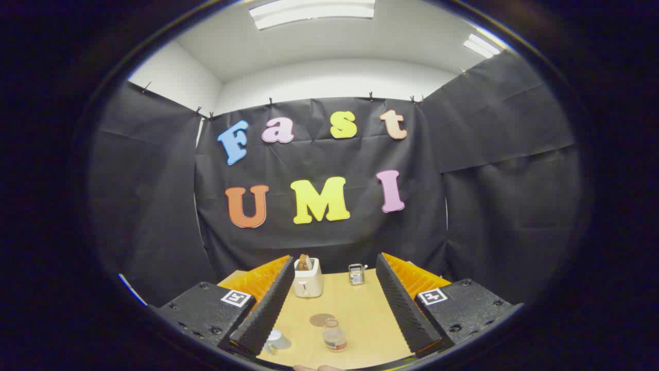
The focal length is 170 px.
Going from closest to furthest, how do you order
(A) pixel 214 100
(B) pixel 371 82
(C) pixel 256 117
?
(C) pixel 256 117 < (B) pixel 371 82 < (A) pixel 214 100

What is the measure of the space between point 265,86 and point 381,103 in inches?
52.34

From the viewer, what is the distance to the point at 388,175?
1061 millimetres

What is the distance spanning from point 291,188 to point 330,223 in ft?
1.13

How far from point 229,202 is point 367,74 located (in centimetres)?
188.0

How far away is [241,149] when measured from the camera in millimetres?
1050

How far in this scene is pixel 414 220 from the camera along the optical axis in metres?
1.04

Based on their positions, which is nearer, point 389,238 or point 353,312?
point 353,312

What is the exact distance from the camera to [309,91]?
1.32m

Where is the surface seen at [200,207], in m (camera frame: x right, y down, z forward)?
(-0.966, 0.134, 0.928)

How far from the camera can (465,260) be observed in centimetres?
80.6

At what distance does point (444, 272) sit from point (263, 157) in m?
1.68

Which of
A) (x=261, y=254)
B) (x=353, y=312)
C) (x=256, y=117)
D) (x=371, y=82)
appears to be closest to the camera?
(x=353, y=312)

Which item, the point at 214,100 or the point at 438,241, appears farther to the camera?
the point at 214,100

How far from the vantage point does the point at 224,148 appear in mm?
1046

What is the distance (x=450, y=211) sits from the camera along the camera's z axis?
1.00 m

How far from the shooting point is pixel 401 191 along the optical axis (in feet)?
3.45

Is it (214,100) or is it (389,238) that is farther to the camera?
(214,100)

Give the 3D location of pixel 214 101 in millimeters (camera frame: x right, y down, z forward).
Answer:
(-1620, -1393, 1515)

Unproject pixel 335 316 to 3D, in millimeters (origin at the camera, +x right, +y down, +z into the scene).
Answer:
(4, 528, 455)

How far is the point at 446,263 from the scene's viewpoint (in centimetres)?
97.9

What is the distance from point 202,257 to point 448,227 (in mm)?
1802

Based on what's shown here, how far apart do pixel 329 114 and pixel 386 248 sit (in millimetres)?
1135
